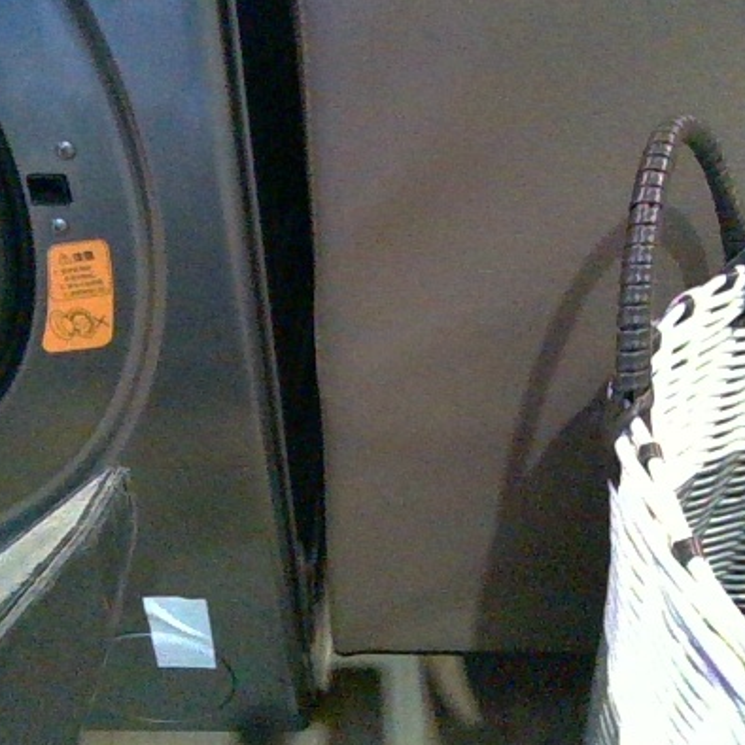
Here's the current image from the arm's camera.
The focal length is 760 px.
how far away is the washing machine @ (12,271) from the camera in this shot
36.8 centimetres
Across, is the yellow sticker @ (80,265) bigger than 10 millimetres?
yes
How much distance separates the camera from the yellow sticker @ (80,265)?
36.4 centimetres
